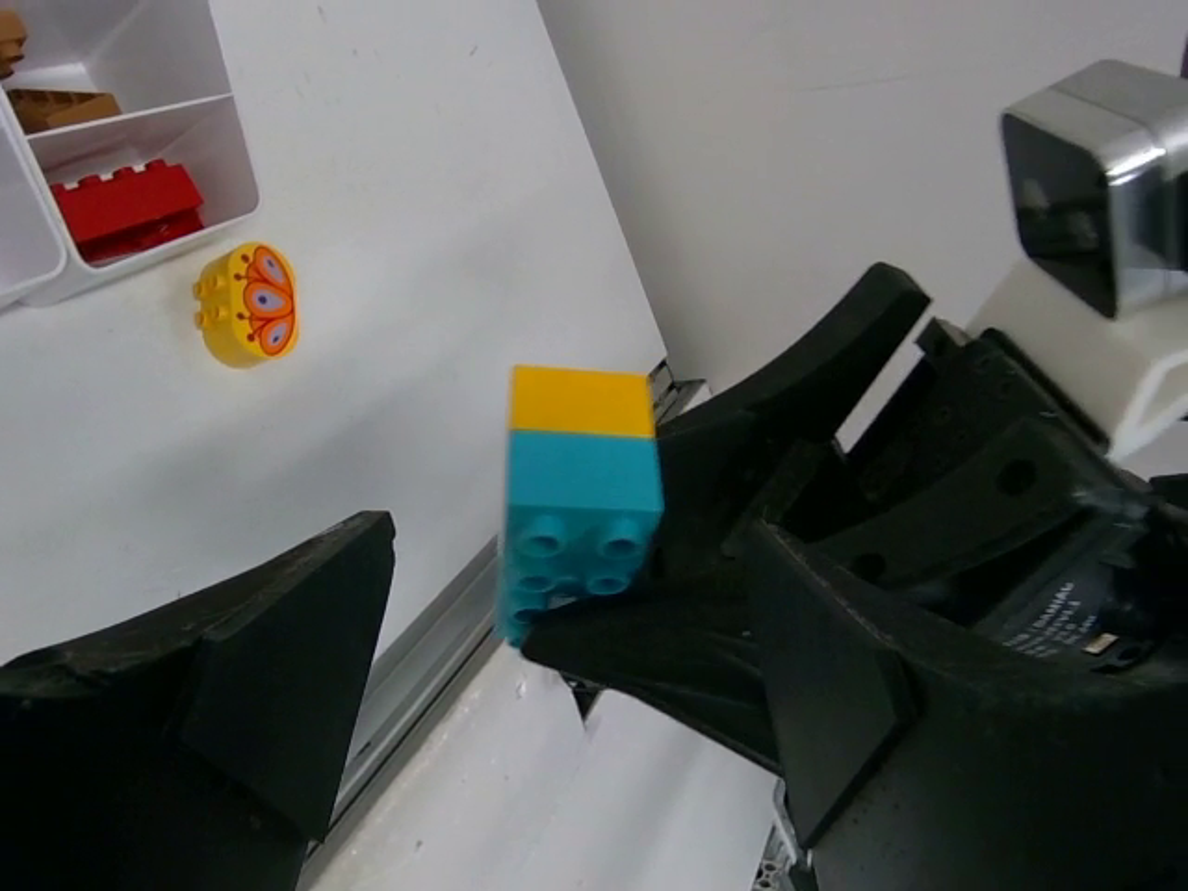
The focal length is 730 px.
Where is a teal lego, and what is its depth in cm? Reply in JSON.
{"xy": [583, 492], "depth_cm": 14.8}
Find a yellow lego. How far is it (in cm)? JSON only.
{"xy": [245, 292], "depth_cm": 38.0}
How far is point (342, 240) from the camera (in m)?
0.471
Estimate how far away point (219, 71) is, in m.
0.317
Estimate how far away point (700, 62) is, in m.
0.680
